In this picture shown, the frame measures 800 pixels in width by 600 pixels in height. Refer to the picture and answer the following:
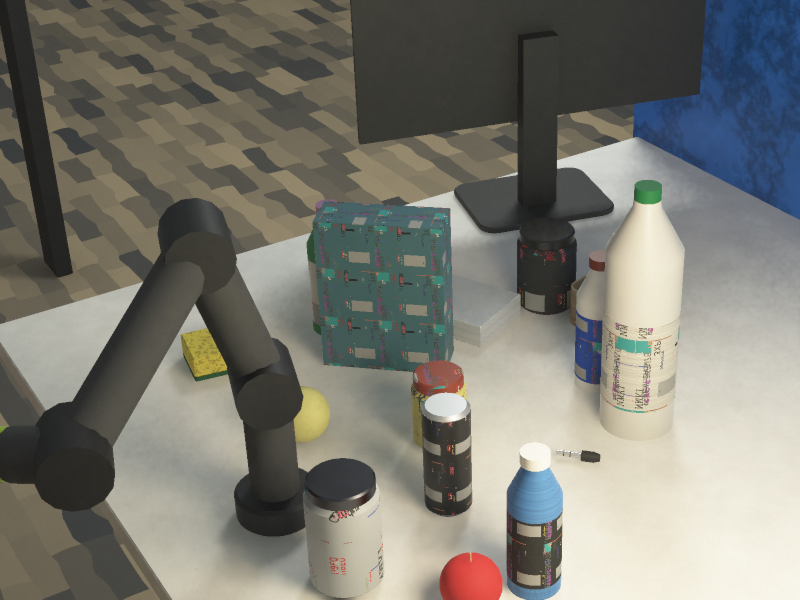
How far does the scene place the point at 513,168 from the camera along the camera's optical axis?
12.598 ft

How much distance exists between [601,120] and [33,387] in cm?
259.4

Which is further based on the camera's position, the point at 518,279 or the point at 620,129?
the point at 620,129

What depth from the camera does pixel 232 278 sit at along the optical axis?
1.402 metres

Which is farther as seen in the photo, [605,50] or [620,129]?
[620,129]

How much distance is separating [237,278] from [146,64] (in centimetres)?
340.9

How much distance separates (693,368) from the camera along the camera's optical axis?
1796 millimetres

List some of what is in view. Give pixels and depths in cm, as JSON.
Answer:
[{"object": "jar", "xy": [546, 265], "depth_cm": 188.2}, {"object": "can", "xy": [447, 454], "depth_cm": 151.0}]

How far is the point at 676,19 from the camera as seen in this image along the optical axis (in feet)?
7.028

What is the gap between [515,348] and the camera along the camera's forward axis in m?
1.855

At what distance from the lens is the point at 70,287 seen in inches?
132.18

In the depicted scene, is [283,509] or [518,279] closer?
[283,509]

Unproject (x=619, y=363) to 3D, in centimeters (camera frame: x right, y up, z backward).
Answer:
(25.2, -7.3, -162.4)

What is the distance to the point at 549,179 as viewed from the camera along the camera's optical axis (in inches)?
85.98

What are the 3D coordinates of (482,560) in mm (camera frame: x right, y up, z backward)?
(82, -259, -1405)

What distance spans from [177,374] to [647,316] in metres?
0.624

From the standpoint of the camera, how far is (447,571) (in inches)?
55.27

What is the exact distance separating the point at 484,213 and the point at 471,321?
363 mm
